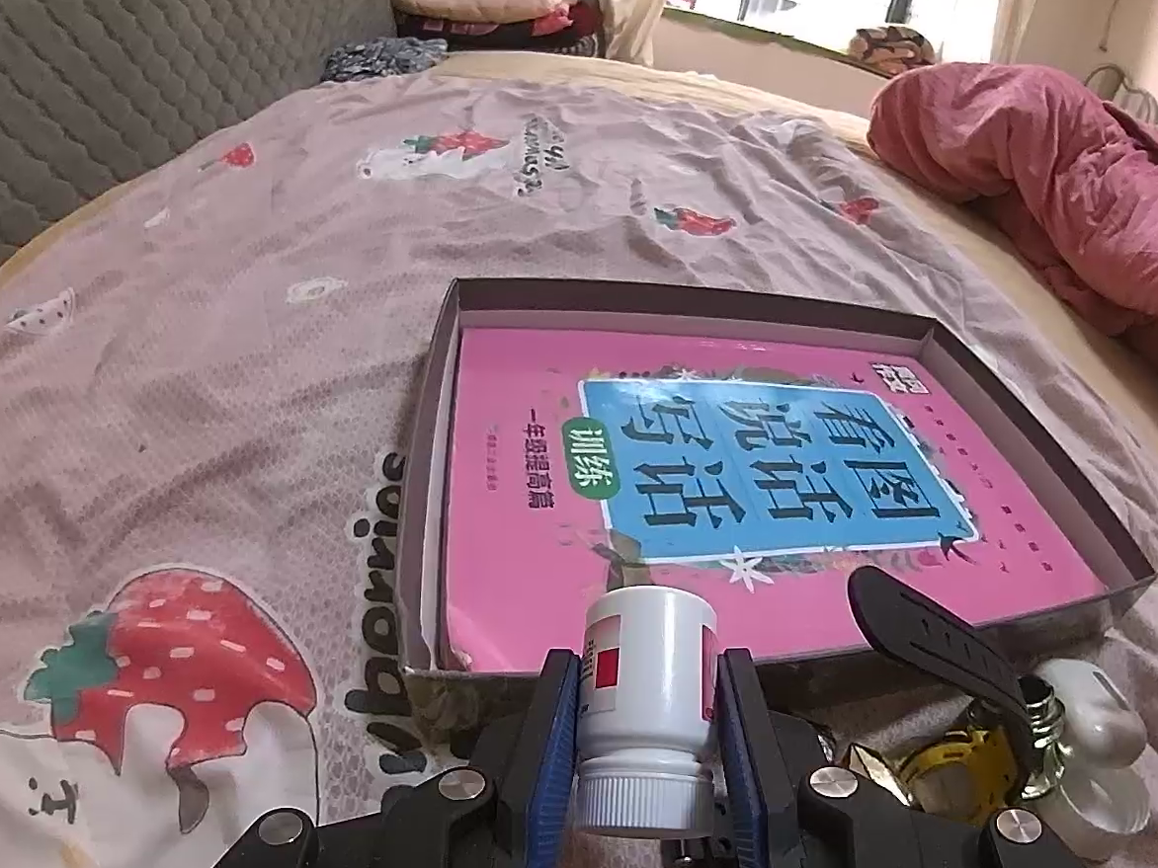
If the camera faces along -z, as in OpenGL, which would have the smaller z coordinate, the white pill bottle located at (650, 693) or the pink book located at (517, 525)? the pink book
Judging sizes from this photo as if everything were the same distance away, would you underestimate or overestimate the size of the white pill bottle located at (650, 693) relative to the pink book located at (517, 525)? overestimate
